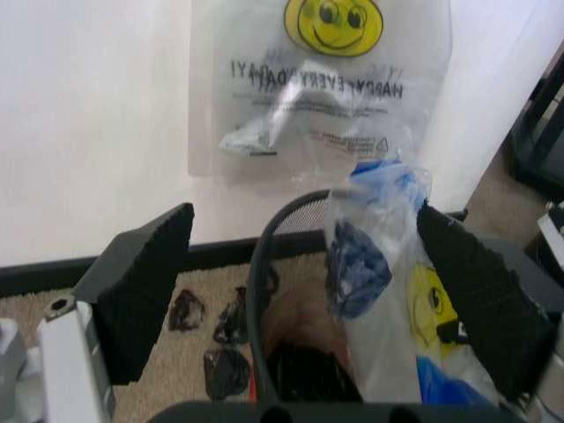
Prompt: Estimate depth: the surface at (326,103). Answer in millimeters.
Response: Approx. 392 millimeters

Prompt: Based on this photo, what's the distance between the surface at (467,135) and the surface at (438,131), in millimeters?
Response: Approx. 85 millimeters

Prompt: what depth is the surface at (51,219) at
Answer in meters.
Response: Approx. 0.421 meters

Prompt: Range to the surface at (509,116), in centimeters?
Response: Approx. 61.2 centimeters

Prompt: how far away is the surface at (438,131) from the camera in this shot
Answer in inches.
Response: Approx. 22.2 inches

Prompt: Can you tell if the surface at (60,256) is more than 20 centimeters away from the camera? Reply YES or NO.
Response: YES

